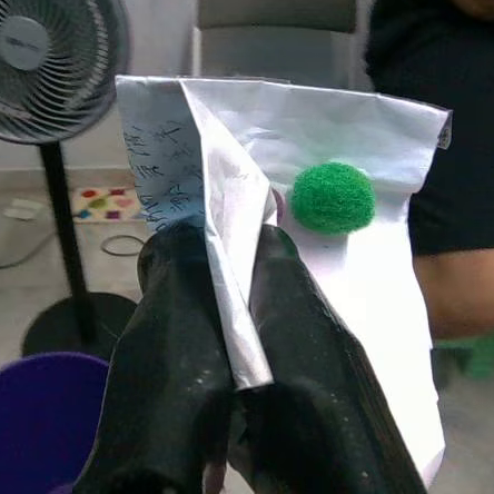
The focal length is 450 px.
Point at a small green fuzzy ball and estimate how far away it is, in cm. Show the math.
Location: (334, 197)
Opposite edges: (287, 198), (374, 198)
Size in the image = 374 - 287 = 87 px
Physical size ≈ 2.0 cm
Distance = focal length * physical size / size in the image = 450 * 2.0 / 87 = 10.3 cm
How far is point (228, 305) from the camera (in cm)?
6.1
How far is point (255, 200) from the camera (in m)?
0.091
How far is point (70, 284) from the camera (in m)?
0.883
